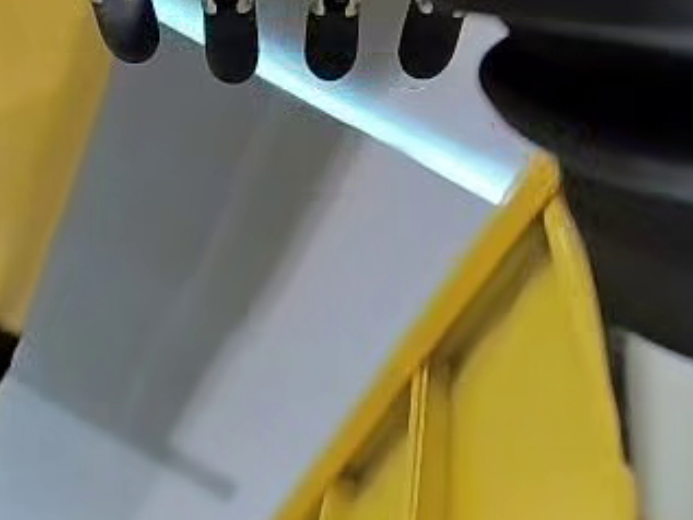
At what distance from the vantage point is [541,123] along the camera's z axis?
0.206ft

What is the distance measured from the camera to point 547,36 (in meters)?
0.06

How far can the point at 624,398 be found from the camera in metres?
0.07

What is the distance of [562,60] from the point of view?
6.1 cm

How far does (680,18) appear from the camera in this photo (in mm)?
49

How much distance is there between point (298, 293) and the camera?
78.6 centimetres

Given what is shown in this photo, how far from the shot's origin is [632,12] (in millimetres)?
51

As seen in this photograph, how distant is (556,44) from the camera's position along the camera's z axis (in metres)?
0.06
